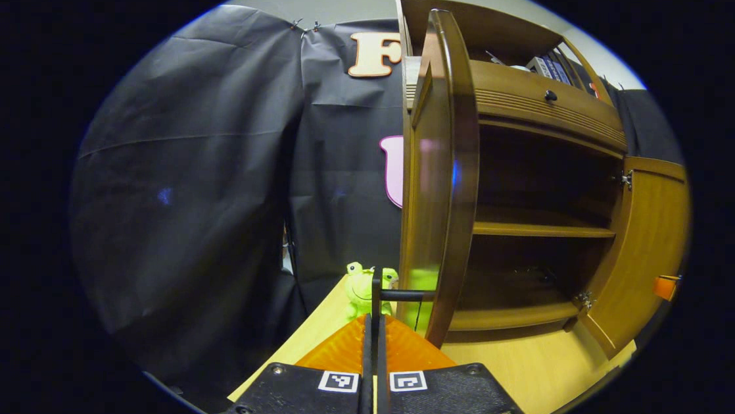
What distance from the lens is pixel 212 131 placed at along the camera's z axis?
1.143 feet

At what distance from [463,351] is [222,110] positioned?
0.885 meters

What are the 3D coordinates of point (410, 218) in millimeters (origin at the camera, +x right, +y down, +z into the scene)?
(72, 22, 348)

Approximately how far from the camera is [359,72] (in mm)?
678

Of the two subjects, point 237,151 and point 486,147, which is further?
point 486,147

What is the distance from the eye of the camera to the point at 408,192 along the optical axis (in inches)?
13.40

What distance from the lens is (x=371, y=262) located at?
768 mm

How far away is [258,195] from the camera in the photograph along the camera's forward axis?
18.69 inches

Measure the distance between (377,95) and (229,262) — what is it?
2.450 feet

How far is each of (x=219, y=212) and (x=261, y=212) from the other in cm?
12.7

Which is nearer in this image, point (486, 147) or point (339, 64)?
point (486, 147)

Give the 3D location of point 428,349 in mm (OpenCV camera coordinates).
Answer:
(30, 82, 81)

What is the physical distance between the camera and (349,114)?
2.193 ft

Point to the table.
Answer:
[536,375]

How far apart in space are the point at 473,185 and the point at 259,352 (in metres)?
0.845

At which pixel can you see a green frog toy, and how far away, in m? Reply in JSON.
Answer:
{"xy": [359, 287], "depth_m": 0.478}

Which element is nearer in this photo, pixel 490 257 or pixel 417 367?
pixel 417 367

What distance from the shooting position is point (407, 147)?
332mm

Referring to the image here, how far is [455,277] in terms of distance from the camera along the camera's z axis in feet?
0.378
